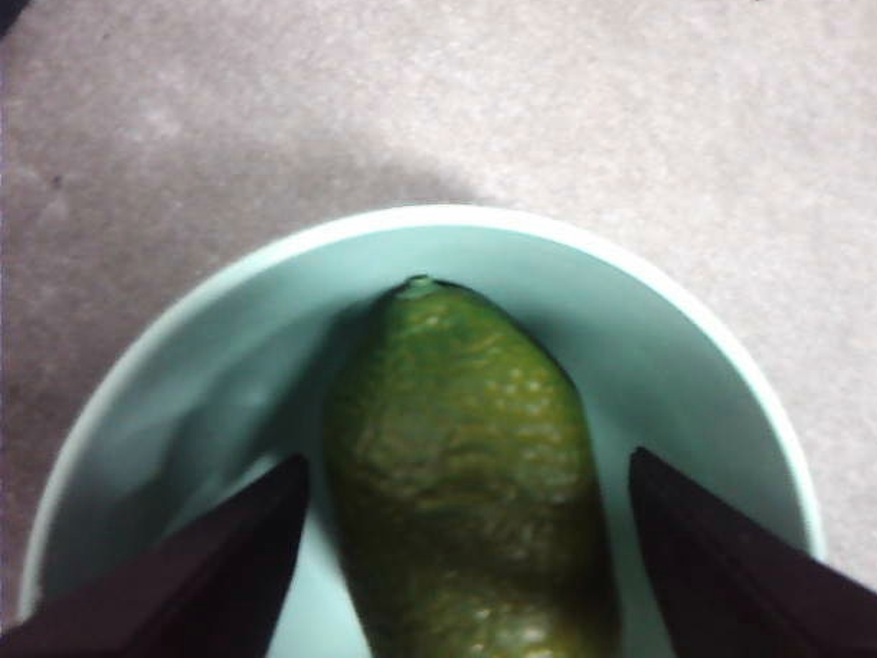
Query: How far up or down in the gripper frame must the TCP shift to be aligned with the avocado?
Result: 0.5 inches up in the wrist view.
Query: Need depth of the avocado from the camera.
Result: I'd say 4.1 inches.
